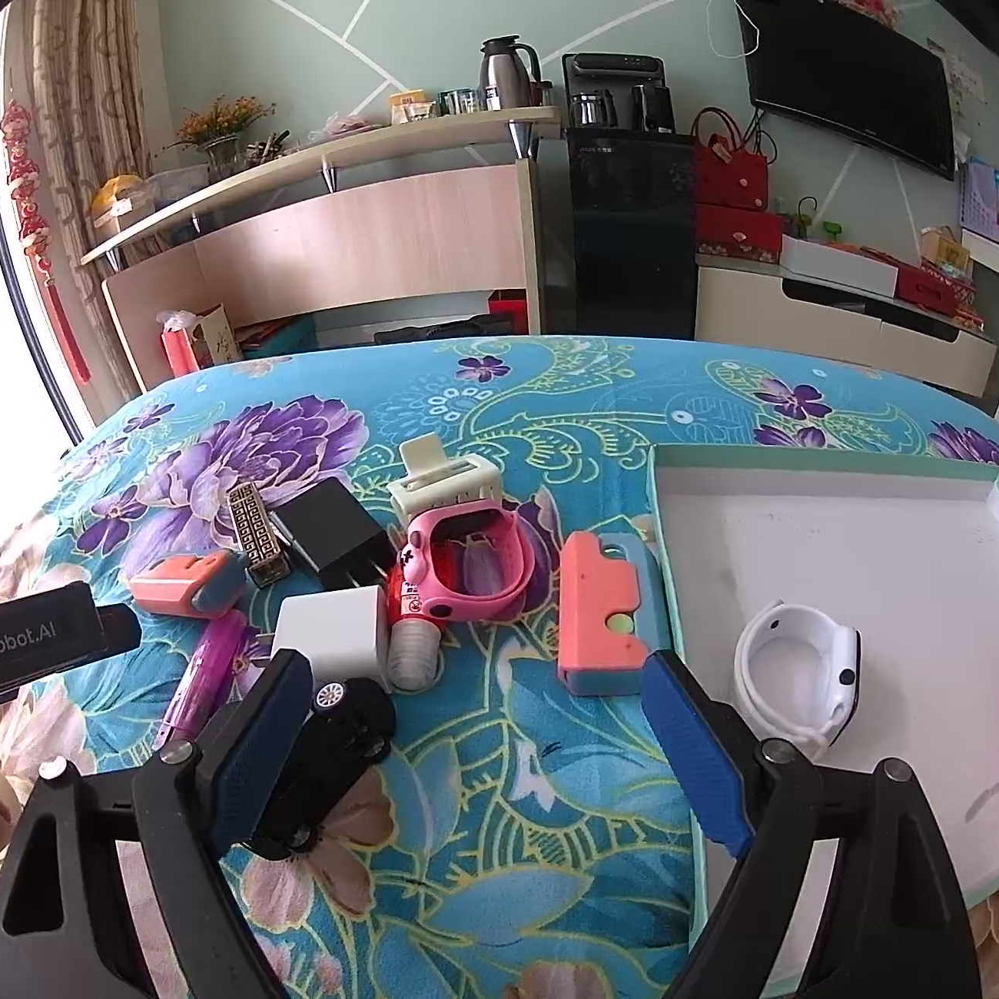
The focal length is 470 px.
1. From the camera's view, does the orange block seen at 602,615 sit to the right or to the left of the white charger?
right
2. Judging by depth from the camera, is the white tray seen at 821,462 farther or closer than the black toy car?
farther
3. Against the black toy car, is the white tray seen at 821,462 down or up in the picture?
up
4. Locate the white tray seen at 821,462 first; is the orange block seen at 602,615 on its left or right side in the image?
left
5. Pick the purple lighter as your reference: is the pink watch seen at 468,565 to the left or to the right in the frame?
right
